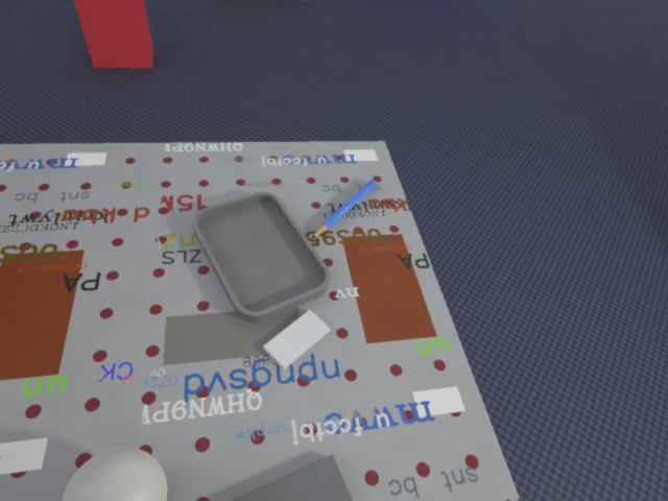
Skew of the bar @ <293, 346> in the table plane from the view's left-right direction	46 deg
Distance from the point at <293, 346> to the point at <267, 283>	7.9 cm
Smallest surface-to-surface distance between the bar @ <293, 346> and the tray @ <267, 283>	1.1 cm
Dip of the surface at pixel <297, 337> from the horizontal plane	0 deg
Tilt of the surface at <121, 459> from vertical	54 deg
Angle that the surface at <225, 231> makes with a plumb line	90 deg
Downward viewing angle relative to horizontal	50 deg
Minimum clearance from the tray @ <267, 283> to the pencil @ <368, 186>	0.8 cm
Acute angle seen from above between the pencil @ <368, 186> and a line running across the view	53 deg
